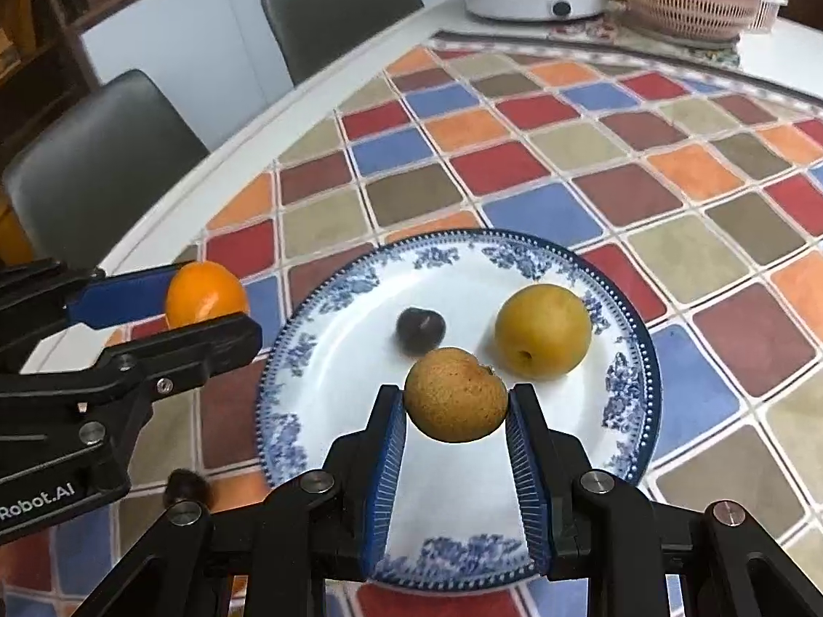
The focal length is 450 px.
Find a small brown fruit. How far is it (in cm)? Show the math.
Location: (454, 398)
Endpoints: (417, 361), (489, 432)
Span in the image = √((489 - 417)² + (432 - 361)²) = 101 px
Physical span ≈ 2.6 cm
Depth = focal length × physical span / span in the image = 450 × 2.6 / 101 = 11.6 cm
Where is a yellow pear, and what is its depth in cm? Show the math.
Location: (543, 329)
Endpoints: (494, 331), (591, 331)
Span in the image = 591 - 494 = 97 px
Physical span ≈ 4.7 cm
Depth = focal length × physical span / span in the image = 450 × 4.7 / 97 = 21.8 cm
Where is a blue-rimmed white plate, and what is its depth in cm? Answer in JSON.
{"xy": [454, 535], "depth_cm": 17.8}
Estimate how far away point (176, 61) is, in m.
0.782
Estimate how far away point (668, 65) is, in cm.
48.4
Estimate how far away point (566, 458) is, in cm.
8.4
